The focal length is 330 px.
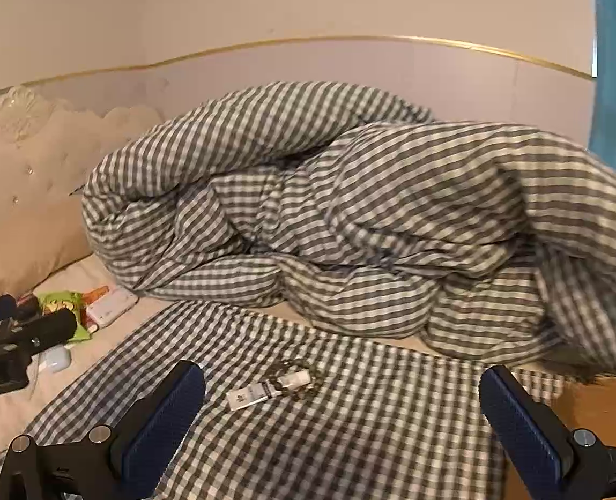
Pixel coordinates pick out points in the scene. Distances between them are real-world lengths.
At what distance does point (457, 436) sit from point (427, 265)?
0.765ft

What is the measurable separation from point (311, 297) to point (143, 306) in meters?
0.348

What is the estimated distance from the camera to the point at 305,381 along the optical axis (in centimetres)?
42.1

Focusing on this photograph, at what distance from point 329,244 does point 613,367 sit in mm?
440

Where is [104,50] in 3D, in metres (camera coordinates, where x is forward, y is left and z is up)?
(1.178, 1.027, 0.982)

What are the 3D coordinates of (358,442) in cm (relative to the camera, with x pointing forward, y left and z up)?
(33.6, -5.4, -22.4)

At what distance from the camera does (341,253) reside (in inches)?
19.52

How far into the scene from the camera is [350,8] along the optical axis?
1.042m

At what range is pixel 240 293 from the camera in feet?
1.817

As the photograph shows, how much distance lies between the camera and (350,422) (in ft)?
1.207

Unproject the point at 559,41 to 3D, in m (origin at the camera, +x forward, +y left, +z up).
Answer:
(0.770, -0.888, 0.802)

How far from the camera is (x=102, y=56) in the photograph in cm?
118.3

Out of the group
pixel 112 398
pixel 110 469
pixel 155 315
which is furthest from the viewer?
pixel 155 315

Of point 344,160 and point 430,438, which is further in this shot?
point 344,160

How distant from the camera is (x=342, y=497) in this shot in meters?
0.273

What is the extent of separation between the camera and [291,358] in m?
0.471

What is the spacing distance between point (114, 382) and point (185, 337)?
0.148 metres

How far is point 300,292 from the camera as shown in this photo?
51.8cm

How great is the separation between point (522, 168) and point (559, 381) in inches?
12.30

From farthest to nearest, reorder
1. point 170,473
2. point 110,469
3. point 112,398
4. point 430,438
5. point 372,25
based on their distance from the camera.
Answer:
point 372,25, point 112,398, point 430,438, point 170,473, point 110,469

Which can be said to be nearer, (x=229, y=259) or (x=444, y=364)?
(x=444, y=364)

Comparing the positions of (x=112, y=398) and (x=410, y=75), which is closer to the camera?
(x=112, y=398)

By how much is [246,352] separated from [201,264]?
7.66 inches
